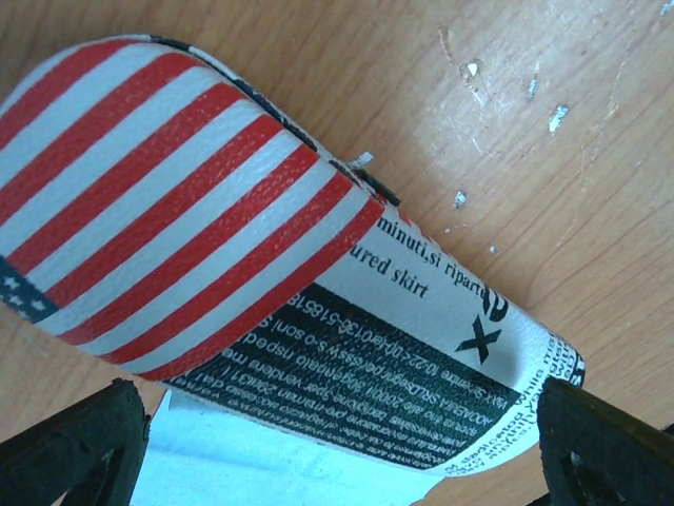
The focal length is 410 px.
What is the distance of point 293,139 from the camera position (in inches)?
2.82

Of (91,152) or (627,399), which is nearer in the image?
(91,152)

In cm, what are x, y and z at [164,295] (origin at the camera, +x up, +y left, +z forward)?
(-0.7, 2.9, 7.1)

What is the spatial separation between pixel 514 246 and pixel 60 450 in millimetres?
119

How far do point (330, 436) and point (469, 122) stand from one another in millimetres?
83

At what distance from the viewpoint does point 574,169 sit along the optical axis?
110 millimetres

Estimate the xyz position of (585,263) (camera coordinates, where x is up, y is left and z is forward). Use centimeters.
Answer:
(-0.3, -8.0, 12.9)

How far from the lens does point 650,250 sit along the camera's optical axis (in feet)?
0.425

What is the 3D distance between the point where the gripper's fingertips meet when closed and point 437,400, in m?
0.024

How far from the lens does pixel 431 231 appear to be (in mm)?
116

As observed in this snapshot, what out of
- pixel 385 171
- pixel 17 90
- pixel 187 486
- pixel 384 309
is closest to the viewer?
pixel 17 90

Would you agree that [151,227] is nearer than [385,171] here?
Yes

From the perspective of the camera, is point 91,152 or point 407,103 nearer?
point 91,152

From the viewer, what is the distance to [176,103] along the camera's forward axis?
0.063 meters

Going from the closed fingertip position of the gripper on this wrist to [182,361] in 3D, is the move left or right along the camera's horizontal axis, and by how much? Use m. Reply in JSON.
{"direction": "left", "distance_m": 0.030}

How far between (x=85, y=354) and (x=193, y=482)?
0.080 meters

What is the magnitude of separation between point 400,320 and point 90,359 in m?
0.102

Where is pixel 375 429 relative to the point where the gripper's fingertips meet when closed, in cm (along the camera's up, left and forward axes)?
(-0.7, -0.9, 0.4)

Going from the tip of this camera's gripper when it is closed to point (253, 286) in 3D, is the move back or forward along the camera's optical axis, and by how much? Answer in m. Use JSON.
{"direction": "back", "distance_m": 0.022}

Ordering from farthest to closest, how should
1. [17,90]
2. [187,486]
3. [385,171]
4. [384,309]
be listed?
[187,486] → [385,171] → [384,309] → [17,90]

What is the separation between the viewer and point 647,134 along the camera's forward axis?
0.106 metres

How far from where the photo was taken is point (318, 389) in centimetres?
8.8

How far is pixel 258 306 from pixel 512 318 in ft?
0.199

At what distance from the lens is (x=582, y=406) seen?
7.6 cm

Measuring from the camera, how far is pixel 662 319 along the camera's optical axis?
5.90 inches

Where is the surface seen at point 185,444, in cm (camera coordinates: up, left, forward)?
(-7.2, 5.6, 15.5)
